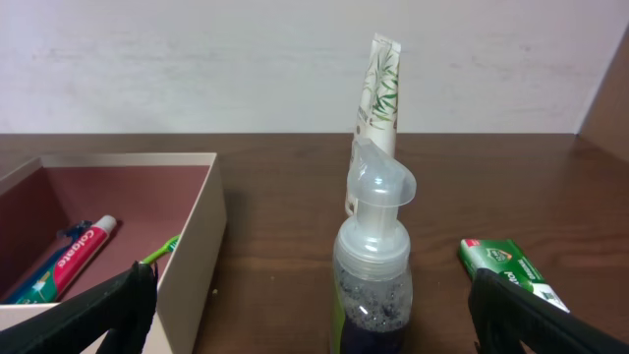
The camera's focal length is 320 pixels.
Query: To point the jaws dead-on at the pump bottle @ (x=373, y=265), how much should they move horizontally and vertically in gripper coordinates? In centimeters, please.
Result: 3.2 centimeters to the right / 3.8 centimeters down.
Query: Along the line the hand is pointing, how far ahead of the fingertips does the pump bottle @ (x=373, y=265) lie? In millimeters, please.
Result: Around 57 millimeters.
